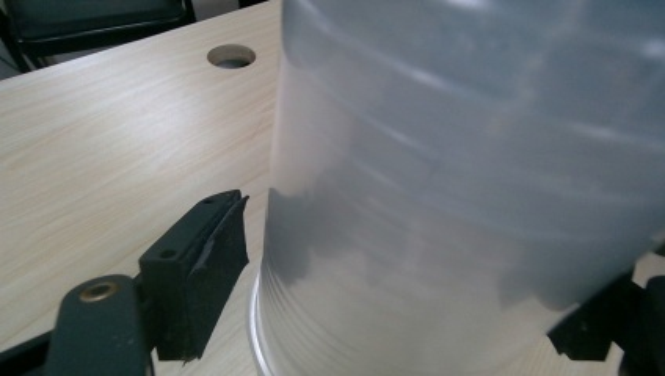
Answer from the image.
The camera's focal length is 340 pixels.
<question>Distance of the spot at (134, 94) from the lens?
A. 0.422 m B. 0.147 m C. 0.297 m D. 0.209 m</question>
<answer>C</answer>
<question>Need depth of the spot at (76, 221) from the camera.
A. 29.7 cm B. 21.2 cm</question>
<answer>B</answer>
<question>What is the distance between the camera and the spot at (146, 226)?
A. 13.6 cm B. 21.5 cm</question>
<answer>B</answer>
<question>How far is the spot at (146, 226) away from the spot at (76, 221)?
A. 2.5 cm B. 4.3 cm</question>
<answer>B</answer>
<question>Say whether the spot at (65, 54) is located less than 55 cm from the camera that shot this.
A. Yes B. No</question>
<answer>B</answer>
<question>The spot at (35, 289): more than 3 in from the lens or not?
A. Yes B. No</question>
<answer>A</answer>
